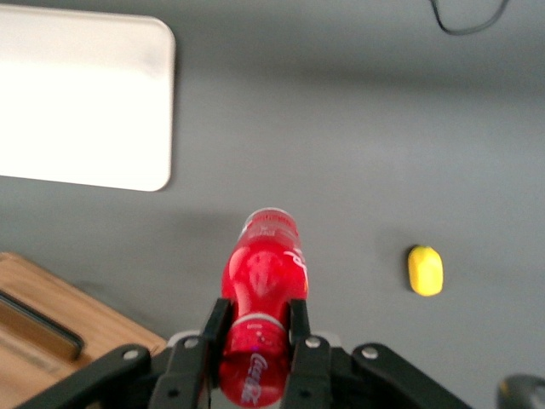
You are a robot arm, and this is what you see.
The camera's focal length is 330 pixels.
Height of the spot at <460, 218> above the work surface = 0.000 m
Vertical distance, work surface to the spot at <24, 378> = 0.174 m
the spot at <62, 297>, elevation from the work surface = 0.032 m
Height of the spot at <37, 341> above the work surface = 0.129 m
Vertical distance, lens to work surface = 0.533 m
